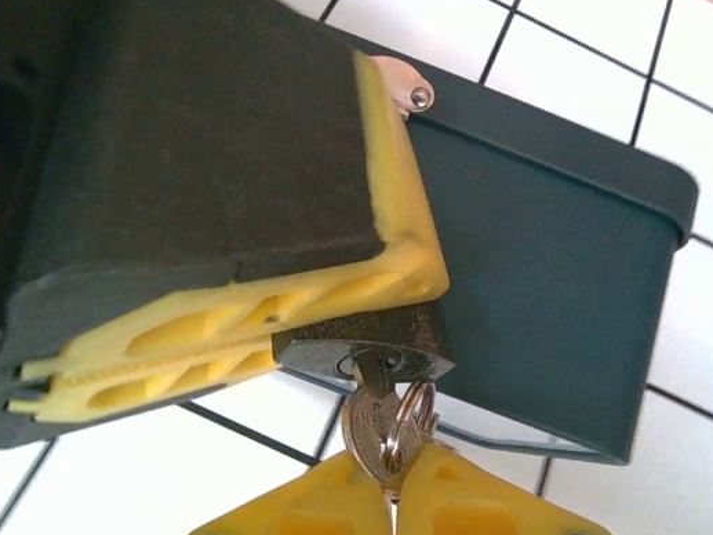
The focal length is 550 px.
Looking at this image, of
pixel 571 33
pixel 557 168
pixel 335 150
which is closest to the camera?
pixel 335 150

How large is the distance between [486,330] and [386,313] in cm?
3.5

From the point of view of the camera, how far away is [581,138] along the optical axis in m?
0.13

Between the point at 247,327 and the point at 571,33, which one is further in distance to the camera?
the point at 571,33

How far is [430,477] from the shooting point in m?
0.08

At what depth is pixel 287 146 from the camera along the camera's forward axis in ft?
0.21

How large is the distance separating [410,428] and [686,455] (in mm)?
242

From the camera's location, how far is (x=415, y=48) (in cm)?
32.3

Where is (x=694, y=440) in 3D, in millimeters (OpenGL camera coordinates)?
(171, -87, -264)

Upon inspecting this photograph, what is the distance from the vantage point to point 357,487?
0.08 metres

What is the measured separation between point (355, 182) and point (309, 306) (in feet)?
0.06

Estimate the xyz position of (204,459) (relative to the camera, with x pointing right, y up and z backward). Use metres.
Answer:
(-0.063, -0.080, -0.226)

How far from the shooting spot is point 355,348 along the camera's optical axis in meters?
0.09

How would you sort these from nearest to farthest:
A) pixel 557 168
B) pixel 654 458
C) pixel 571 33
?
1. pixel 557 168
2. pixel 654 458
3. pixel 571 33

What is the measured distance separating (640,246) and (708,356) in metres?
0.21

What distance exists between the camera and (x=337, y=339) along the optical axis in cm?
8.1

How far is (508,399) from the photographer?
110 mm

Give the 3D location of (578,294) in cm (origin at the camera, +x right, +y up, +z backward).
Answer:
(5.0, -0.6, -12.0)

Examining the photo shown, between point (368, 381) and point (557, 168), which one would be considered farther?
point (557, 168)

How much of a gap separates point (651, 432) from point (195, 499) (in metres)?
0.22

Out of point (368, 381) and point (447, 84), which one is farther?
point (447, 84)

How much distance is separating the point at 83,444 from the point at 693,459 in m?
0.28

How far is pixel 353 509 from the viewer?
7.0 cm
